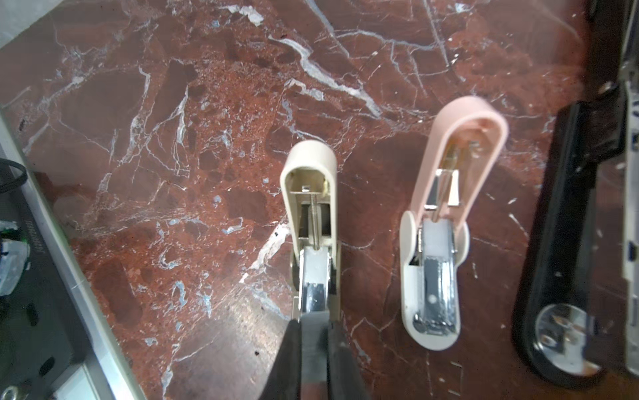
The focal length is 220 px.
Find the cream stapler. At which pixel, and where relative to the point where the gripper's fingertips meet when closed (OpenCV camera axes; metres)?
(310, 162), offset (0.001, -0.064, -0.010)

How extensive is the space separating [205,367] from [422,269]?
0.445ft

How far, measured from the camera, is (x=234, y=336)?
0.137 metres

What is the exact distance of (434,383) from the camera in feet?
0.384

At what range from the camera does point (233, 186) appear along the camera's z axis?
16.6 cm

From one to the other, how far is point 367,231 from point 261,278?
7.4 centimetres

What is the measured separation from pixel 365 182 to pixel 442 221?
0.053m

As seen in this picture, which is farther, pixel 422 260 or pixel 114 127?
pixel 114 127

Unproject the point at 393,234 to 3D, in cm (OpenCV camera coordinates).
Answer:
(5.1, 1.9, 14.1)

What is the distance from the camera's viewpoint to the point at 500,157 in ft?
0.478

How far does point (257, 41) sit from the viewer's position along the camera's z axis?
0.205m

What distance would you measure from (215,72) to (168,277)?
16.4 centimetres

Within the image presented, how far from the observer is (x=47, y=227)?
177 millimetres

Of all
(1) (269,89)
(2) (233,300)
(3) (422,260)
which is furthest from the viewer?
(1) (269,89)

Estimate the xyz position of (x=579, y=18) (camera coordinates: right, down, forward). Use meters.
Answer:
(0.198, -0.126, 0.166)

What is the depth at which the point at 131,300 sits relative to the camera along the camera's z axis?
0.152 metres

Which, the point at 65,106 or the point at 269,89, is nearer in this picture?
the point at 269,89

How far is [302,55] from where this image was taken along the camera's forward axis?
193mm
